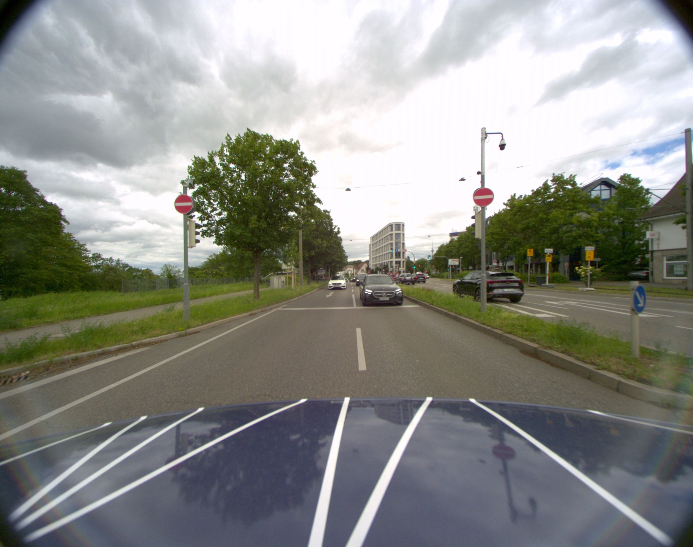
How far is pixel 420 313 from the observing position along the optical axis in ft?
32.0

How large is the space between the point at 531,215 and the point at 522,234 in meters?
7.28

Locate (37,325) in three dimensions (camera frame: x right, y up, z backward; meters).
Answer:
(-9.89, -1.56, -7.76)

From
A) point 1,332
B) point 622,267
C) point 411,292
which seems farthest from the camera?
point 622,267

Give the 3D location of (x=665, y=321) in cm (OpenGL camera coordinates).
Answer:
(974, -140, -746)

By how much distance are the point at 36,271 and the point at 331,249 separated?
94.3 feet

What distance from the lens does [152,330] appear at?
6.45 m

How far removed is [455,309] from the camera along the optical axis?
8418 mm

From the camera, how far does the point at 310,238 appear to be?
26603 millimetres

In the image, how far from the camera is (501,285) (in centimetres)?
988

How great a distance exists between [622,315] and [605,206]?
3034 centimetres

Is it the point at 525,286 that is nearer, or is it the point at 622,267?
the point at 525,286

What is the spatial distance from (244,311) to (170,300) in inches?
264

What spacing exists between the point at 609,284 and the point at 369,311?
95.4 ft

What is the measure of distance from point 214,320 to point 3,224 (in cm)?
2724

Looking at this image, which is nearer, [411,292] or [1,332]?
[1,332]

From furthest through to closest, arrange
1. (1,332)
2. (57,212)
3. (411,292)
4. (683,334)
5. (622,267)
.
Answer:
(622,267) > (57,212) > (411,292) > (1,332) > (683,334)

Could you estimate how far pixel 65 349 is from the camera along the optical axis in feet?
17.3

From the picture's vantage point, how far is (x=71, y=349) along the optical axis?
4994 mm

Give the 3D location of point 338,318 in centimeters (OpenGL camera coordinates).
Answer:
(-35, -159, -910)

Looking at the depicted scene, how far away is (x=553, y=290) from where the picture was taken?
58.1 ft

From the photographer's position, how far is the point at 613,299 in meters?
13.3

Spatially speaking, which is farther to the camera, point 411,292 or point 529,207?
point 529,207
